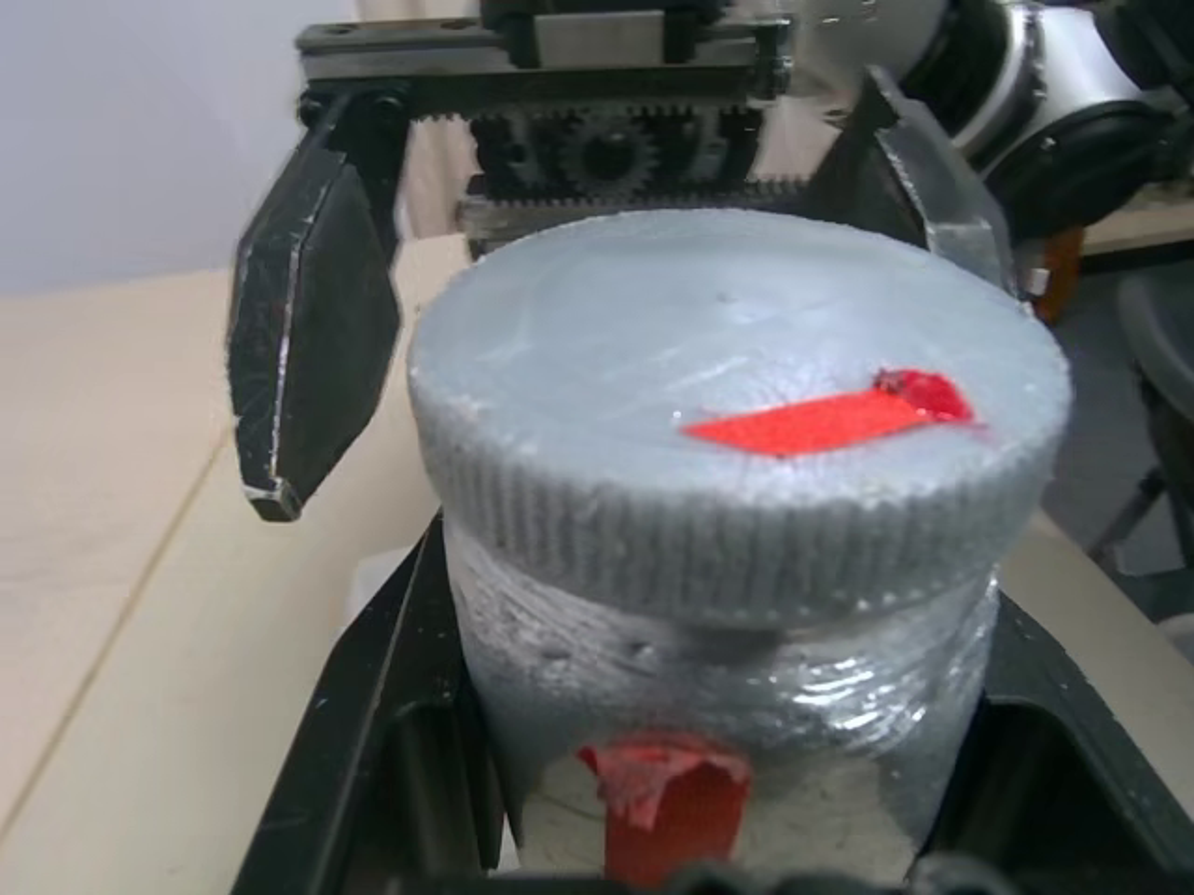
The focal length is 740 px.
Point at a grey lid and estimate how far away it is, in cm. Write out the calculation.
Position in the image: (603, 334)
Edges: (409, 367), (1049, 467)
Apparent size = √((1049 - 409)² + (467 - 367)²) = 648 px
Physical size ≈ 4.7 cm
Distance = focal length × physical size / apparent size = 740 × 4.7 / 648 = 5.4 cm
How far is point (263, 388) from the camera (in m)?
0.078
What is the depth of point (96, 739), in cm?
25.4
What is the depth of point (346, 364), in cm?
9.5
